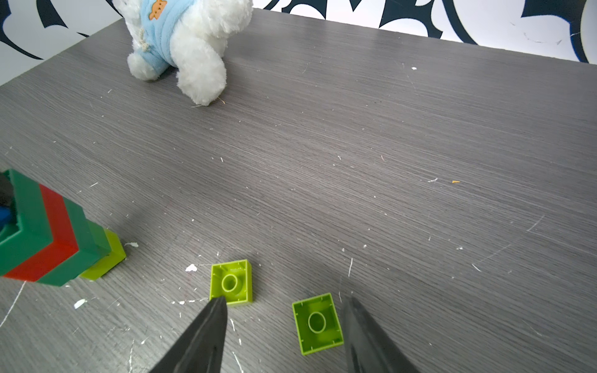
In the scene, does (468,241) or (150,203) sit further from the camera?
(150,203)

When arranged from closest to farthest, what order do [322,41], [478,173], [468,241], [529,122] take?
[468,241] → [478,173] → [529,122] → [322,41]

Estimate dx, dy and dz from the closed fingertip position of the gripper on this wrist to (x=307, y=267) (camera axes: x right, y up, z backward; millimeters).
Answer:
(17, -19, -101)

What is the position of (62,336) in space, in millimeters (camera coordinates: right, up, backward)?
(-201, -123, -185)

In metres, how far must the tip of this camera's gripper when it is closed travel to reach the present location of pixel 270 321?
0.099

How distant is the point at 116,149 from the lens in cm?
30.1

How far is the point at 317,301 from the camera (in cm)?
16.4

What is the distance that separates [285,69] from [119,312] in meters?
0.382

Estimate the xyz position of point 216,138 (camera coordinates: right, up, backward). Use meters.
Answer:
(-0.101, 0.065, -0.295)

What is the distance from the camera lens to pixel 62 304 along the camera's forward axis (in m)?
0.199

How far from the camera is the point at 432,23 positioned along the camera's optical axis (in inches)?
15.89

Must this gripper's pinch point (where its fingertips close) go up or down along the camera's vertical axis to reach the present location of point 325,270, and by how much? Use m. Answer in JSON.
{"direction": "down", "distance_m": 0.021}

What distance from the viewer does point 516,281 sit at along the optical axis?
17.7 centimetres

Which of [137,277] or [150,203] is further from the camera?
[150,203]

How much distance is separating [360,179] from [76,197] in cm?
35.2

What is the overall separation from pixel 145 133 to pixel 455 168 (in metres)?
0.417

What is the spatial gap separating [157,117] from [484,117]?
18.58 inches

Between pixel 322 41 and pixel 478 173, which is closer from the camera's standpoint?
pixel 478 173

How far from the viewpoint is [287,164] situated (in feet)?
0.855

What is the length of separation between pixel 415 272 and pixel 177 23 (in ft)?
1.472

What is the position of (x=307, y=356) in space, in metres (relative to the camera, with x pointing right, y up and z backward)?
(0.016, -0.122, -0.162)

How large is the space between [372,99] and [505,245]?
0.222 meters

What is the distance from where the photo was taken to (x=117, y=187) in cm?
26.5

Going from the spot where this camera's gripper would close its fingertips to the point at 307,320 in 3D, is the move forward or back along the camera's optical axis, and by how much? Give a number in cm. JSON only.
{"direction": "forward", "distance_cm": 6.4}

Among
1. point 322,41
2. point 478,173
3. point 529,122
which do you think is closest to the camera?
point 478,173

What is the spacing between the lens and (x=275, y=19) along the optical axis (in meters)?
0.486

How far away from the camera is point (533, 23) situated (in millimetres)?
347
